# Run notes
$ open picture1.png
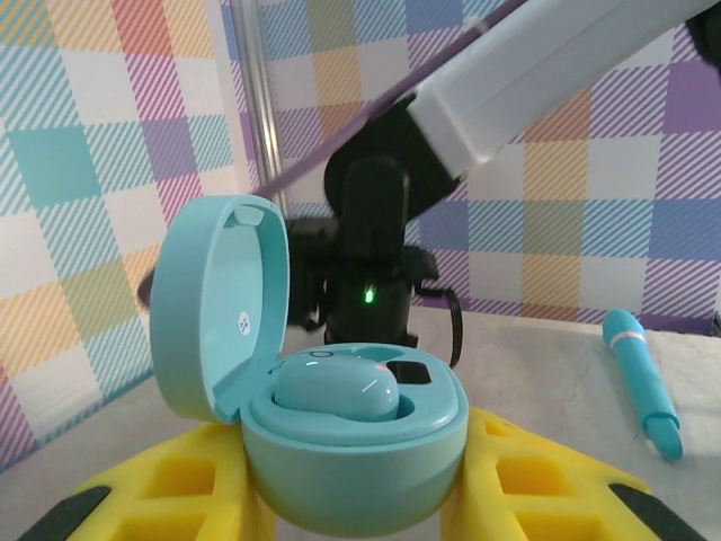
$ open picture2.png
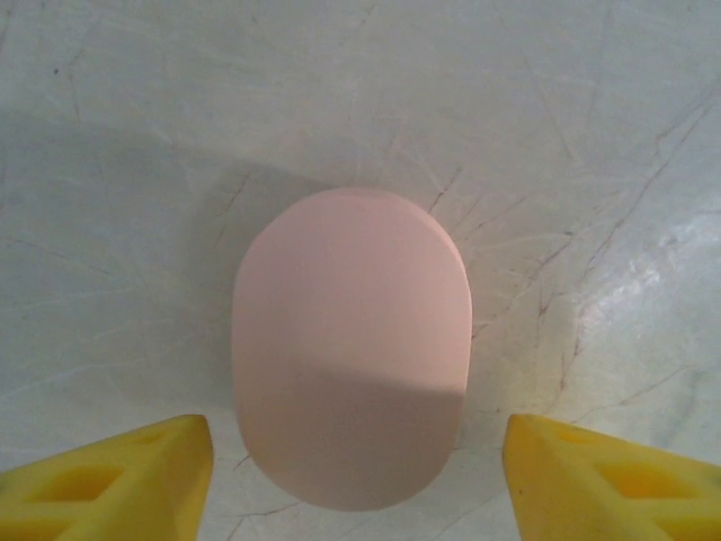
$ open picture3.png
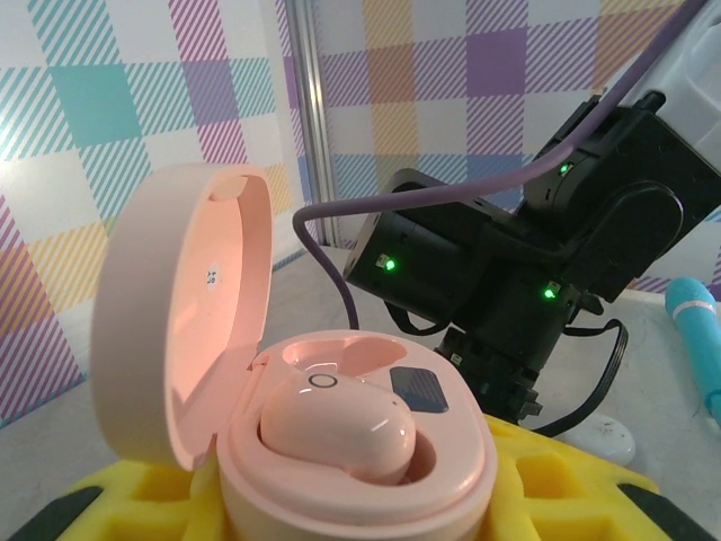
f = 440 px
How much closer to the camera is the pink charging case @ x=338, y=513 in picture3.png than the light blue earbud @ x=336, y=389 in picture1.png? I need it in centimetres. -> 2.1cm
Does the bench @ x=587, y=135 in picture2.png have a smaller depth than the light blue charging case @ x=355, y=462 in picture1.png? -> nope
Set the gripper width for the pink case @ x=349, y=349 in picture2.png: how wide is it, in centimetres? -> 3.9cm
